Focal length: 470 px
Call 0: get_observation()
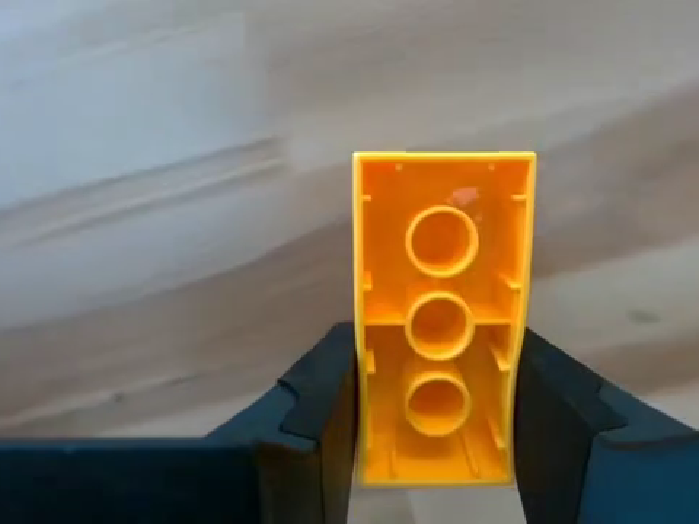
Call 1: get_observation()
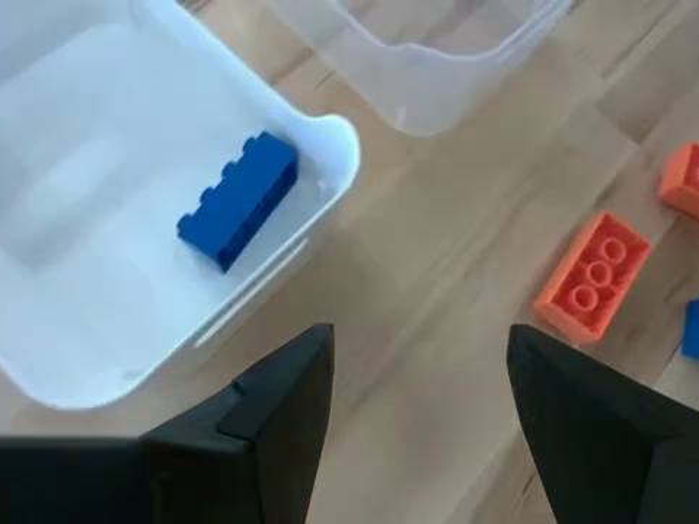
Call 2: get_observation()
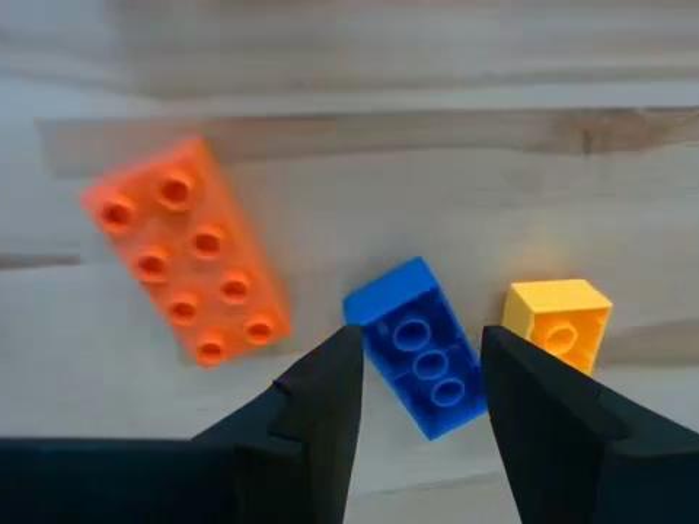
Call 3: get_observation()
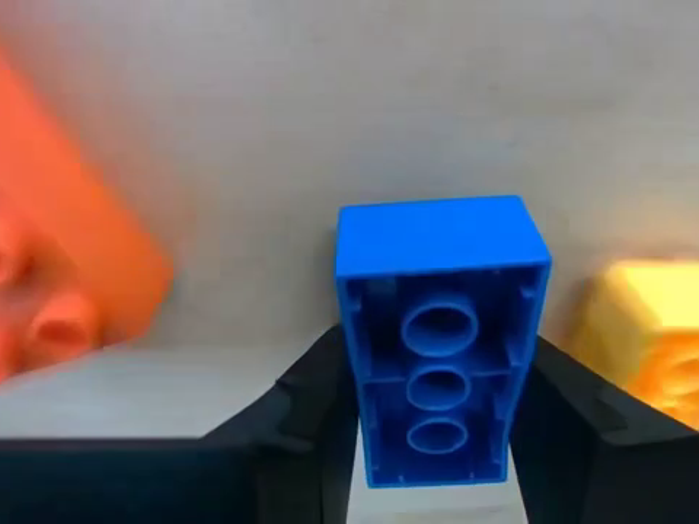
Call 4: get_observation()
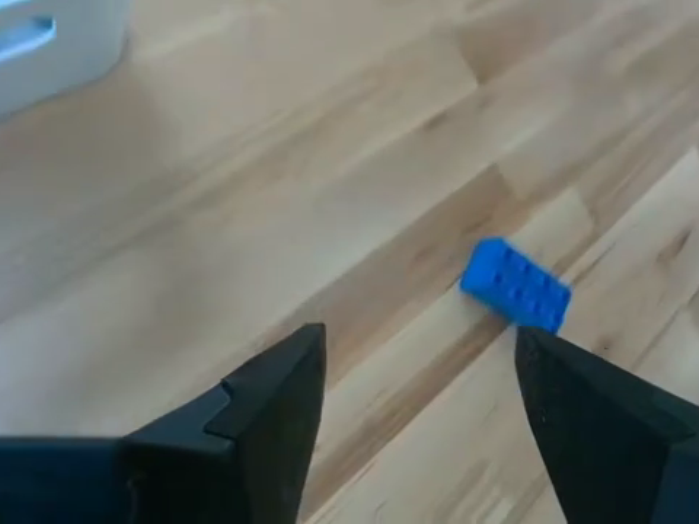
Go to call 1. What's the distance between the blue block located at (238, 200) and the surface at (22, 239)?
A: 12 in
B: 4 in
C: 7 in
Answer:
B
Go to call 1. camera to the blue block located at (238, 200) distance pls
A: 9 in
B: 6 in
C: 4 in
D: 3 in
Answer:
A
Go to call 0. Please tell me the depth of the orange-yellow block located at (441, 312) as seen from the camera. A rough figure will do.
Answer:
4 in
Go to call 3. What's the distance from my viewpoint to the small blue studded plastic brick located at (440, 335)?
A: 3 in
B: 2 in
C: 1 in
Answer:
A
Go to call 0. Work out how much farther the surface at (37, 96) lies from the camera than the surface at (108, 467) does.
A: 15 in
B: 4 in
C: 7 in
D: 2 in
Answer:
B
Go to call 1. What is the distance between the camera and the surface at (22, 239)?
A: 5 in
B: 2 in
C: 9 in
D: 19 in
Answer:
C
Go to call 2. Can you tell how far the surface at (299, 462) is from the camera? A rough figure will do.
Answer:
2 in
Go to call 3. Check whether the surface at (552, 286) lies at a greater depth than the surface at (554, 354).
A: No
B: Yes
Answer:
B
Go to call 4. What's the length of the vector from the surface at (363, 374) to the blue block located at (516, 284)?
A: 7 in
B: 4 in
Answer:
B
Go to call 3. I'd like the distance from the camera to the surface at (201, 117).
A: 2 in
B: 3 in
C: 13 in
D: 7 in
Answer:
B
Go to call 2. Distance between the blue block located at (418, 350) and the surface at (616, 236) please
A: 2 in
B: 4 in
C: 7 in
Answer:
B
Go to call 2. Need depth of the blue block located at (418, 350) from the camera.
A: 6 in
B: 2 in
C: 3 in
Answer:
A
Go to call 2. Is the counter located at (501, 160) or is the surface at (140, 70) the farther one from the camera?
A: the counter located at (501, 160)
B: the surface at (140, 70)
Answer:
A
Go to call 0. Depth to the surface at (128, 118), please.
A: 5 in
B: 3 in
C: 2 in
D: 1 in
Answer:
A
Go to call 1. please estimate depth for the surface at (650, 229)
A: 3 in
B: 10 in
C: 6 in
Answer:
B
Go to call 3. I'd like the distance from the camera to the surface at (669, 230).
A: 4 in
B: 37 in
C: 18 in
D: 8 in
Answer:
A
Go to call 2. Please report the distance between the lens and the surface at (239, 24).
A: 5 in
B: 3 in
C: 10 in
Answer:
A
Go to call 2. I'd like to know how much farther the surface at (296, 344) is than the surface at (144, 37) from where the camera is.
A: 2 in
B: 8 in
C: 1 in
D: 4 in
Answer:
A
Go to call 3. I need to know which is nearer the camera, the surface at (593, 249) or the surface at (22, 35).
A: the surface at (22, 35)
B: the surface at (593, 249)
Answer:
A
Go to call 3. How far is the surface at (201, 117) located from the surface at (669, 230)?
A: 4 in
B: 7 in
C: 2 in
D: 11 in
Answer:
A
